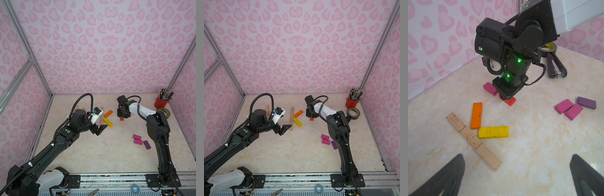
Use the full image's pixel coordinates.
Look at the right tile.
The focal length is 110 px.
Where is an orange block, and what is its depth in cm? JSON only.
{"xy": [476, 115], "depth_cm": 36.3}
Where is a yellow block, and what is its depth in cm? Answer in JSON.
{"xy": [493, 132], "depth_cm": 33.1}
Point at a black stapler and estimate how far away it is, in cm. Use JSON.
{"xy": [555, 66], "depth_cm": 49.0}
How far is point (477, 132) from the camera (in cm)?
34.5
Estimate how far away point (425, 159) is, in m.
0.302
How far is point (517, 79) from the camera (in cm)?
25.6
